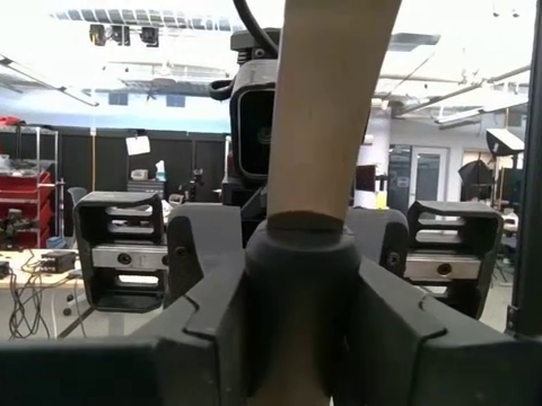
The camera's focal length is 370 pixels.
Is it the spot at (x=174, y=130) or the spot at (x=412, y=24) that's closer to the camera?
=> spot at (x=412, y=24)
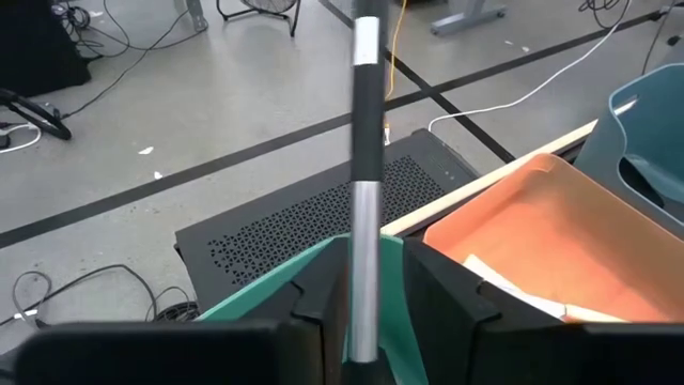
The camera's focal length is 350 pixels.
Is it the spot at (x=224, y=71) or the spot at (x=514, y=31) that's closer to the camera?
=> spot at (x=224, y=71)
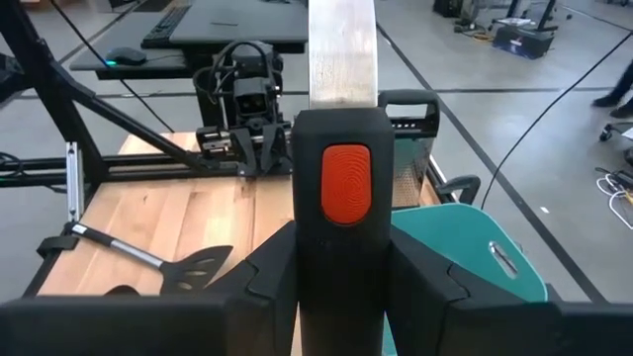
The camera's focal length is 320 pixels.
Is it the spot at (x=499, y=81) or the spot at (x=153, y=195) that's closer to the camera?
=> spot at (x=153, y=195)
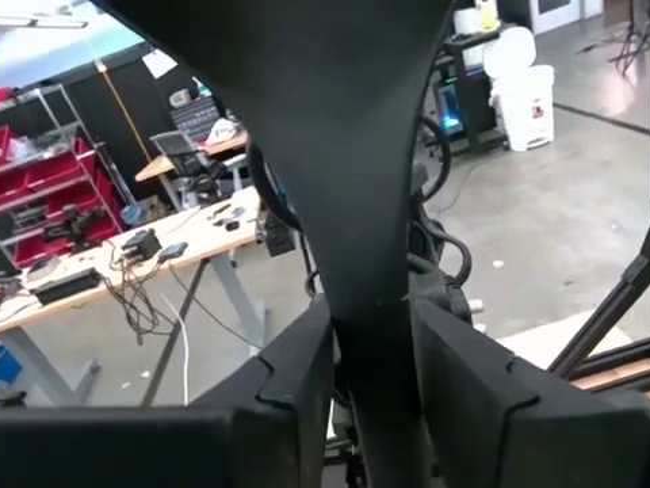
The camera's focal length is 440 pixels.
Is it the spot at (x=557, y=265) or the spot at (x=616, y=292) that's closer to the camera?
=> spot at (x=616, y=292)
